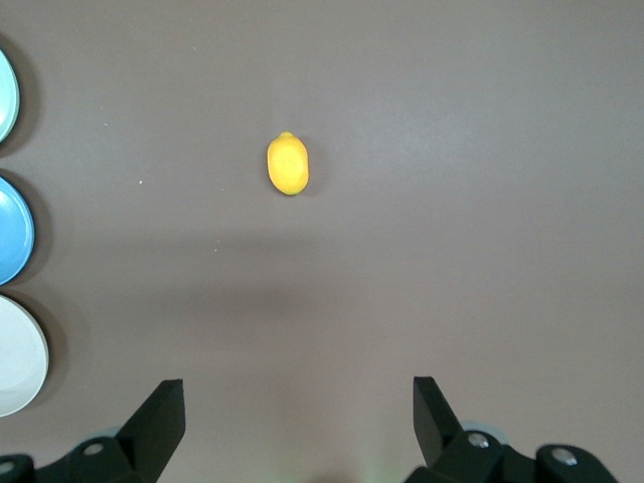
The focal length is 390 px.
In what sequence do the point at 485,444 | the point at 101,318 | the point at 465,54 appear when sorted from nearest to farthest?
the point at 485,444, the point at 465,54, the point at 101,318

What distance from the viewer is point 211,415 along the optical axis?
0.684m

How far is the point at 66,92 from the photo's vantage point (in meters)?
0.599

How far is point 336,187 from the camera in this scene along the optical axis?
0.611 meters

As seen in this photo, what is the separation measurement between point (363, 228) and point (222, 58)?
336 mm

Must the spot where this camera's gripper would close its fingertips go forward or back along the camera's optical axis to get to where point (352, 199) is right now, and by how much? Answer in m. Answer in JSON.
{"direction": "forward", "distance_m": 0.450}

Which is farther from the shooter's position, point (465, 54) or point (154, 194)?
point (154, 194)

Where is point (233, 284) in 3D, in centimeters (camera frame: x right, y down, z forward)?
(-14.9, 6.8, 64.3)

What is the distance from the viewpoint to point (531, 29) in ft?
1.844

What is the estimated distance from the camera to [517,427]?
0.670m

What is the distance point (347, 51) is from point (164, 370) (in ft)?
1.979

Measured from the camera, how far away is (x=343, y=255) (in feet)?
2.062

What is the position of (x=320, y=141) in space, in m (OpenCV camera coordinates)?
(-0.006, -0.157, 0.600)

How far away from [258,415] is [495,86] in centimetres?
66.1

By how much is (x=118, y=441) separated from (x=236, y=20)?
608mm

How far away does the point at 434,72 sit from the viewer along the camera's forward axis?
0.577 m

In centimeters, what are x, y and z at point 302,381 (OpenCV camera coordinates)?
(-3.8, 23.9, 66.8)

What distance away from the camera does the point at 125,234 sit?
63.5 cm

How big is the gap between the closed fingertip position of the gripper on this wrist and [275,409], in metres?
0.569

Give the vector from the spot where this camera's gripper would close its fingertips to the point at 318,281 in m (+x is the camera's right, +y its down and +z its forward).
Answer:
(0.001, 0.003, 0.473)

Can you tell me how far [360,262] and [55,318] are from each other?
0.531m

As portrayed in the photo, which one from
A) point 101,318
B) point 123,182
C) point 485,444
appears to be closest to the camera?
point 485,444

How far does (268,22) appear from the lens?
0.573m

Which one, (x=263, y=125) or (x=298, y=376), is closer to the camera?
(x=263, y=125)

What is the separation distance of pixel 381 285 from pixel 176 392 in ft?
1.689

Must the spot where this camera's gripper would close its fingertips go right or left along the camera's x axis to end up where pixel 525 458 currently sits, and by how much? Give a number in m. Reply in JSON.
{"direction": "right", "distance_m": 0.065}
